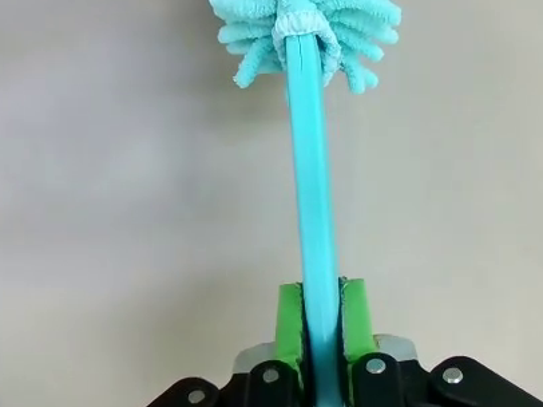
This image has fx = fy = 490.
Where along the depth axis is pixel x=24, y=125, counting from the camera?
Roughly 24.2cm.
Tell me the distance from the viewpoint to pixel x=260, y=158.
Roughly 27.8cm.
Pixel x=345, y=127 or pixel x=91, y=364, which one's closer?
Pixel x=91, y=364.
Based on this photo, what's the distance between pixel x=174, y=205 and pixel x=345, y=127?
Roughly 11.3cm.
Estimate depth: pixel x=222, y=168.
Roughly 27.2cm.
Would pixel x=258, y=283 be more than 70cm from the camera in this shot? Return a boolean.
False
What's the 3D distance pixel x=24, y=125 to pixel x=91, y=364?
Roughly 13.8cm.
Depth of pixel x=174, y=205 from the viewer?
Roughly 26.5cm.
